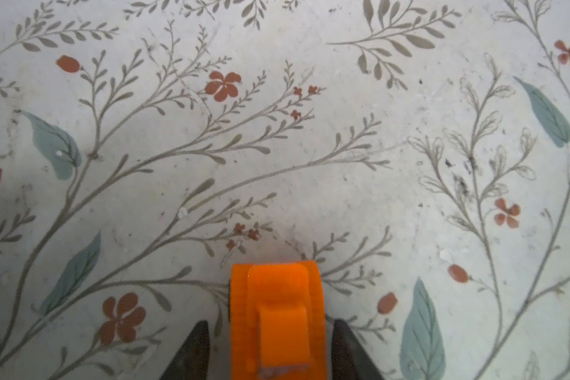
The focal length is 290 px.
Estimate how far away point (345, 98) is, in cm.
12.5
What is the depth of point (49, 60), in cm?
11.9
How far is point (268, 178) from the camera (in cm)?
11.5
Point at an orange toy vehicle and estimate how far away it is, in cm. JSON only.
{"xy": [278, 321], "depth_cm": 7.2}
